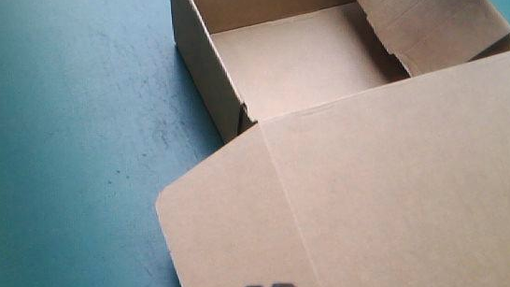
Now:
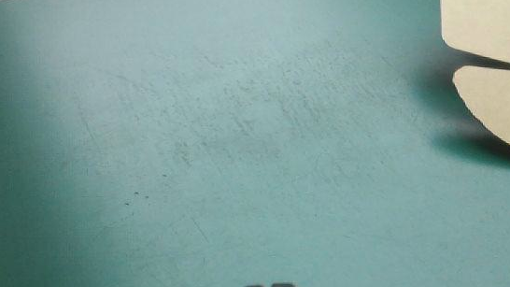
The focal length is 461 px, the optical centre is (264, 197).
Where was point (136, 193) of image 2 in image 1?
[118, 172]
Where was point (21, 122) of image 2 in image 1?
[5, 82]
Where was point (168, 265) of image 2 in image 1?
[146, 246]
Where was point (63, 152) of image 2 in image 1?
[47, 121]
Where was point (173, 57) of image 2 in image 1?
[155, 15]
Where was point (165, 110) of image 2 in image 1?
[146, 80]
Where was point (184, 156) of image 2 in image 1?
[163, 135]
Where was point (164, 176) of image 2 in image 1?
[144, 155]
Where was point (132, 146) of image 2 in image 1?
[114, 119]
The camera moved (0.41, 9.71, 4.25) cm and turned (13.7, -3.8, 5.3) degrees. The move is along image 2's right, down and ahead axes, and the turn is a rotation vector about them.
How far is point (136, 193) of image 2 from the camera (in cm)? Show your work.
Match in image 1: (118, 172)
Lens distortion: small
Corrected for the turn = (118, 172) rotated by (-13.7, 3.8, -5.3) degrees = (152, 295)
Disparity in y = 295 - 193 = 102 px
Pixels from centre = 295 - 197 = 98 px
Depth = (focal length * move down - pixels from centre * move ahead) / disparity = (461 * 9.71 - 98 * 4.25) / 102 = (4476.31 - 416.5) / 102 = 4059.81 / 102 = 39.8 cm
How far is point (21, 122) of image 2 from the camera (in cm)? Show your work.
Match in image 1: (5, 82)
Lens distortion: small
Corrected for the turn = (5, 82) rotated by (-13.7, 3.8, -5.3) degrees = (45, 218)
Disparity in y = 218 - 122 = 96 px
Pixels from centre = 218 - 197 = 21 px
Depth = (focal length * move down - pixels from centre * move ahead) / disparity = (461 * 9.71 - 21 * 4.25) / 96 = (4476.31 - 89.25) / 96 = 4387.06 / 96 = 45.7 cm
